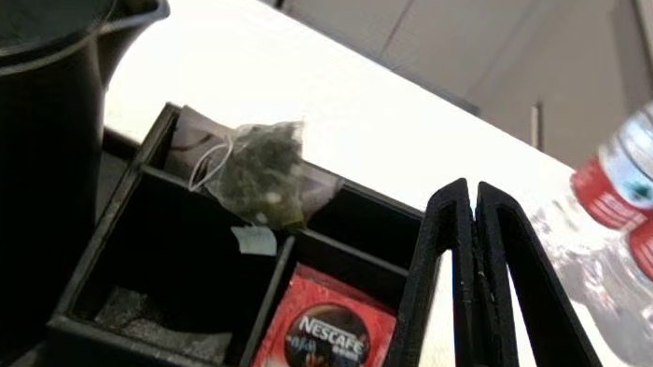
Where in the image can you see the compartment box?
[196, 359]

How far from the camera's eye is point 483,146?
0.572 meters

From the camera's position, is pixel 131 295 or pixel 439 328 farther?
pixel 439 328

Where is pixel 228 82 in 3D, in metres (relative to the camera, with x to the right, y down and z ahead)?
(-0.074, -0.078, 0.501)

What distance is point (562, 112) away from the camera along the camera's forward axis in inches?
53.16

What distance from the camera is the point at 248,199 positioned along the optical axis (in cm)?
29.9

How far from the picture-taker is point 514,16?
1882mm

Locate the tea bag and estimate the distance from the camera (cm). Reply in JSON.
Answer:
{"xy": [257, 170], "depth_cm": 29.8}

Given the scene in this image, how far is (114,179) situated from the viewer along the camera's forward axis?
40.4cm

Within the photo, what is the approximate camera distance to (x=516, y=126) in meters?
1.623

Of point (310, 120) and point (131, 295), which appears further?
point (310, 120)

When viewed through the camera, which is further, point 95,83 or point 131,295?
point 131,295

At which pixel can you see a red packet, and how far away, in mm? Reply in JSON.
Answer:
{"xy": [327, 348], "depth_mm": 326}

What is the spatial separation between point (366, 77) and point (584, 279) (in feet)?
0.881

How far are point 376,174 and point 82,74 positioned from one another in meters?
0.301

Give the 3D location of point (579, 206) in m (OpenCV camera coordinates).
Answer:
(0.207, 0.018, 0.471)

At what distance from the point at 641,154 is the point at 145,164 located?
340 millimetres

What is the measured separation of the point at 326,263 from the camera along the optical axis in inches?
13.10

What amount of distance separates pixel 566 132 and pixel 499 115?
1.872 feet

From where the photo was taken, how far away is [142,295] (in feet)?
1.145
